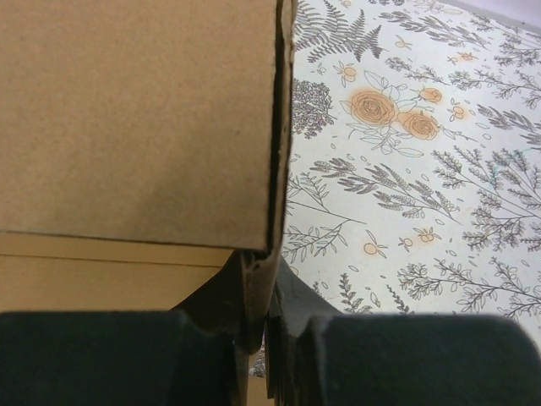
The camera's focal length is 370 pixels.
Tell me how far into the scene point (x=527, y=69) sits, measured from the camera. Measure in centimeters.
The camera is 34.8 centimeters from point (x=527, y=69).
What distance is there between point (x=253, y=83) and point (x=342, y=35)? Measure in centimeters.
I'd say 32.3 centimeters.
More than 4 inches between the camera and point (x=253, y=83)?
Nope.
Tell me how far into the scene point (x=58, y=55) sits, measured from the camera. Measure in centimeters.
Maybe 6.6 centimeters.
